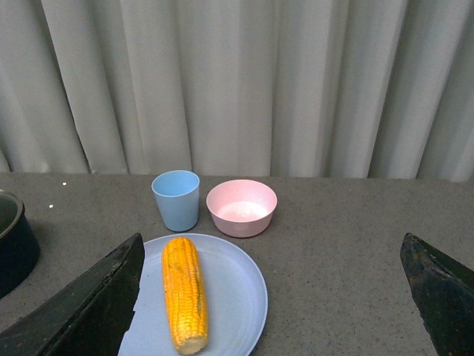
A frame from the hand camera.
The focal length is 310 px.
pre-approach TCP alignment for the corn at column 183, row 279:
Left: 8.0 cm; down: 23.9 cm.
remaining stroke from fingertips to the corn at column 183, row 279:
19.1 cm.
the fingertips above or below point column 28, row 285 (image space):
Above.
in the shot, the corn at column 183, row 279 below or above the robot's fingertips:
Below.
